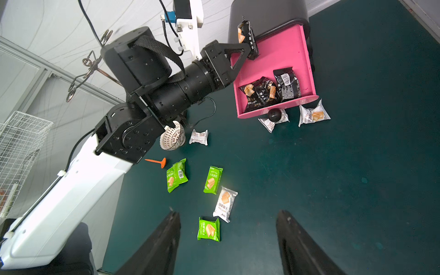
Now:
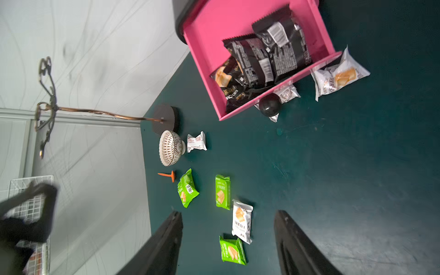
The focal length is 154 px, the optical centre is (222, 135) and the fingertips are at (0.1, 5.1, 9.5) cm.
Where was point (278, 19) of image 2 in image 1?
[286, 72]
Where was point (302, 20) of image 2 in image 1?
[299, 76]
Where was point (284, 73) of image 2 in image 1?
[286, 98]
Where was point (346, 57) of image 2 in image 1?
[320, 104]
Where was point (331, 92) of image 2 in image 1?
[308, 122]
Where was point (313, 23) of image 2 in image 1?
[306, 78]
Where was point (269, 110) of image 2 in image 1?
[274, 117]
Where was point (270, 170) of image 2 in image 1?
[258, 167]
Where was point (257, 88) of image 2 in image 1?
[270, 102]
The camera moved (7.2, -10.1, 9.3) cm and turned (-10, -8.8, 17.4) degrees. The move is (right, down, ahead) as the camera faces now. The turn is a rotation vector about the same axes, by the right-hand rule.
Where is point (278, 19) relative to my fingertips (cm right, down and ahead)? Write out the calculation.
In image 1: (286, 72)
Lens distortion: small, but non-square pixels can throw off triangulation
Depth by eye ~ 18.0 cm
Right of the camera ~ 6.5 cm
Down from the camera ~ -12.6 cm
Offset = (right, down, depth) - fingertips = (6.5, -12.6, 18.0) - (0.1, 5.1, 9.5) = (6.4, -17.7, 8.5) cm
Would the fingertips close on that exact spot? no
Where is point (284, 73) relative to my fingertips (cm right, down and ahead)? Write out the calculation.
In image 1: (286, 98)
Lens distortion: small
Corrected for the turn = (286, 98) rotated by (10, 8.8, -17.4) degrees = (301, 39)
Parallax in y = 39 - 73 = -34 px
Pixels from centre = 39 - 135 = -96 px
Depth = (focal length * move down - pixels from centre * move ahead) / parallax = (154 * (-10.1) - (-96) * 9.3) / (-34) = (-1555.4 - (-892.8)) / (-34) = -662.6 / (-34) = 19.5 cm
Right of the camera ~ 7.9 cm
Down from the camera ~ -7.3 cm
Offset = (right, down, depth) - fingertips = (7.9, -7.3, 19.5) - (0.1, 5.1, 9.5) = (7.8, -12.4, 10.0) cm
Would the fingertips close on that exact spot? no
